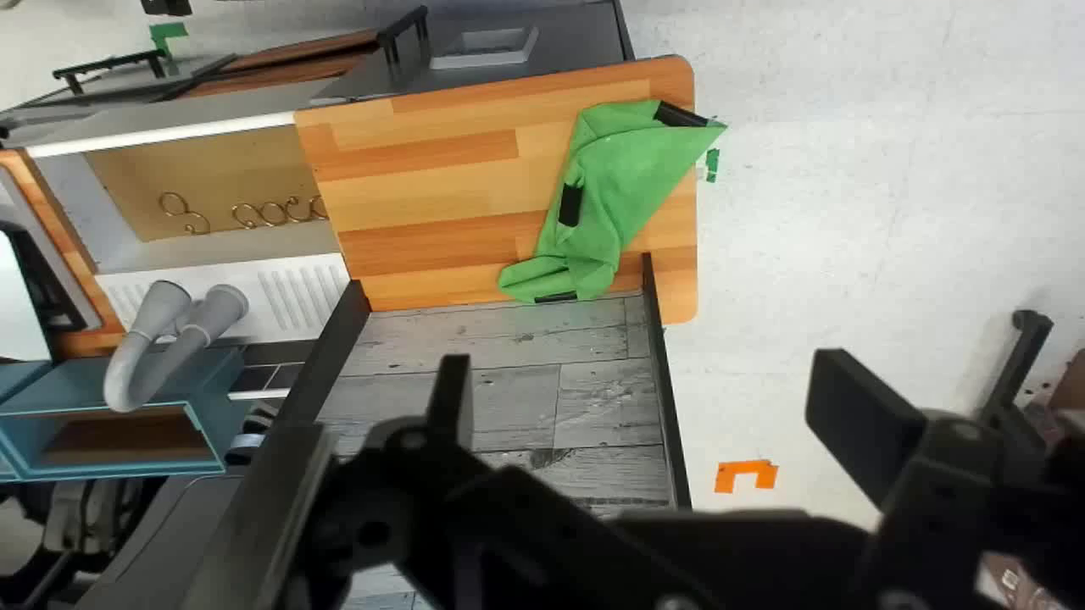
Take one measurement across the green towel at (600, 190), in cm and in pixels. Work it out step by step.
Real span ~ 26.1 cm
Opposite edges: (520, 300), (665, 103)
Span in the image = sqrt((665 - 520)**2 + (300 - 103)**2) = 245 px
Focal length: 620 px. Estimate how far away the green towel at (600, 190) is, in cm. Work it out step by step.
Distance = focal length * real span / span in the image = 620 * 26.1 / 245 = 66.0 cm
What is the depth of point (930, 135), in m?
1.075
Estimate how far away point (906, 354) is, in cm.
134.9
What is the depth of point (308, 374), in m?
0.629
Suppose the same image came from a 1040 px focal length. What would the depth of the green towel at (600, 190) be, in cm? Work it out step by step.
Distance = focal length * real span / span in the image = 1040 * 26.1 / 245 = 110.8 cm
